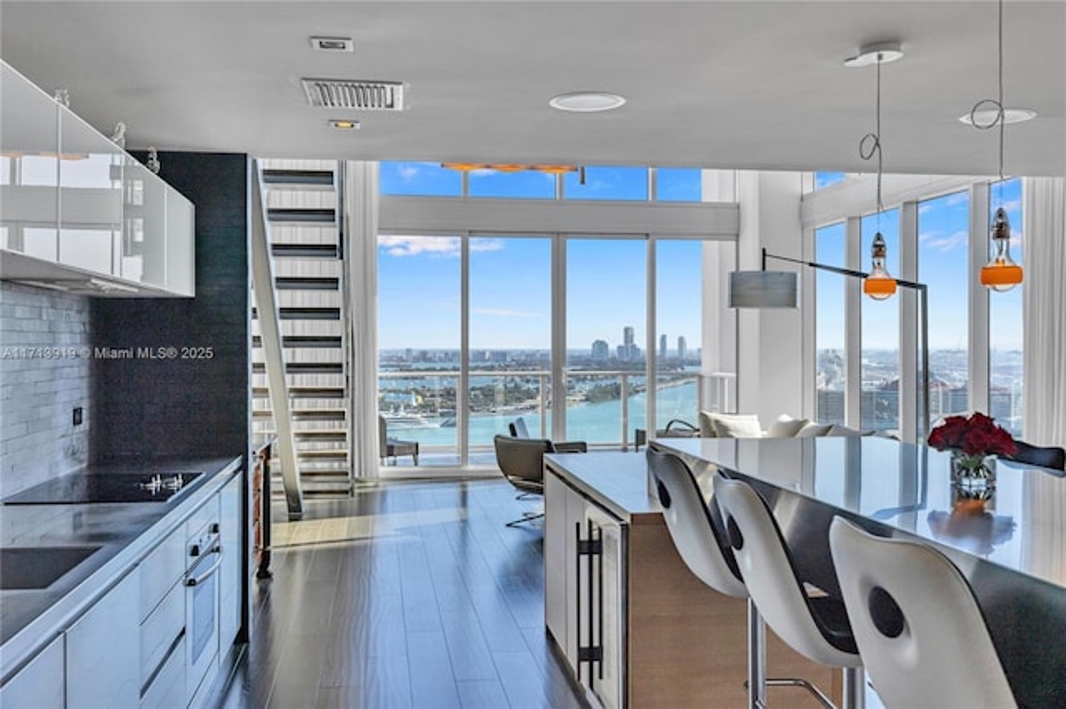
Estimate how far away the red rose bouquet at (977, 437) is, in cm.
257.6
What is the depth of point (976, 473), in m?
2.549
